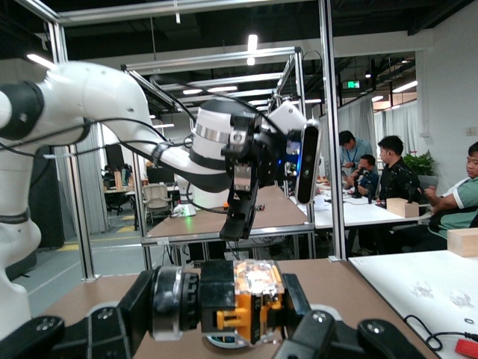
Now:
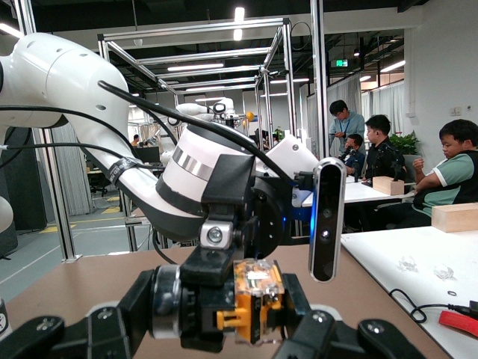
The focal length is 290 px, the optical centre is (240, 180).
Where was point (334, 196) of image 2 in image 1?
moved
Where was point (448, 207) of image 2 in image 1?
[464, 231]
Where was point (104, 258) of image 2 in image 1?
[122, 278]
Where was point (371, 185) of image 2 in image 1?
[385, 207]
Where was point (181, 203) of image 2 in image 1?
moved
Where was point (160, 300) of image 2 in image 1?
moved
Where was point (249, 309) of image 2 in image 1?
moved
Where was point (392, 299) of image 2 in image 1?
[406, 325]
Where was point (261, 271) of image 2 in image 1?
moved
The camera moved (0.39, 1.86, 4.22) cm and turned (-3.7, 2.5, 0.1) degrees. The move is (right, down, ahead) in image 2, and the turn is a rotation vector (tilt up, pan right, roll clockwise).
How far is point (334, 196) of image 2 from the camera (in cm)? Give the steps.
In image 1: it moved, so can't triangulate
Estimated depth ≈ 23.4 cm
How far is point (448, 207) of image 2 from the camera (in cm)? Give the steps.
In image 1: (464, 231)
Lens distortion: small
Without the rotation = (464, 231) rotated by (3.7, -2.5, -0.1) degrees = (443, 210)
Disparity in x = 443 − 448 = -5 px, too small to triangulate
Estimated depth ≈ 126.7 cm
